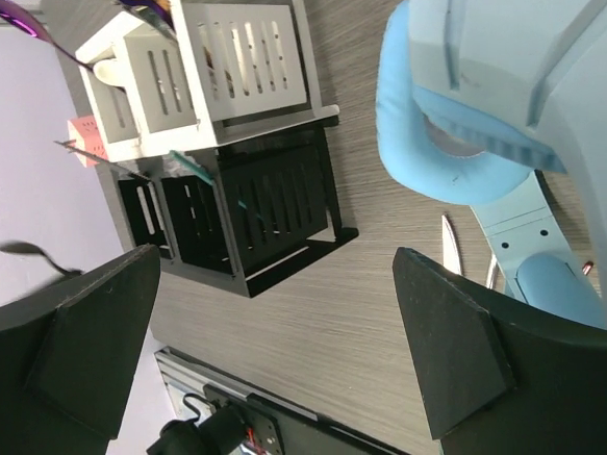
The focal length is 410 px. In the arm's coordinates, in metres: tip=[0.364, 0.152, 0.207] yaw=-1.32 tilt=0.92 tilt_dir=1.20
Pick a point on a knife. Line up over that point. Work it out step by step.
Knife: at (450, 246)
Spot straight below the gripper: (439, 180)
Offset right in the image ≈ -0.014 m (measured parallel to the ground, though from here the point appears right of the landing spot)
Offset up in the image ≈ -0.070 m
Image right, in the arm's axes = (cos(yaw), sin(yaw)) = (cos(-1.32), sin(-1.32)) = (0.248, -0.969)
Image up, in the arm's axes = (-sin(yaw), cos(yaw)) = (0.969, 0.248)
Move = offset right × image right + offset up × image up = -0.014 × (0.248, -0.969) + (-0.070) × (0.969, 0.248) = (-0.071, -0.004) m
Target = tip + move = (0.364, 0.152) + (-0.071, -0.004) = (0.293, 0.148) m
Length of the move = √((-0.071)² + (-0.004)²) = 0.071 m
Lined up to begin with (within 0.02 m)? 0.071 ≥ 0.02, so no
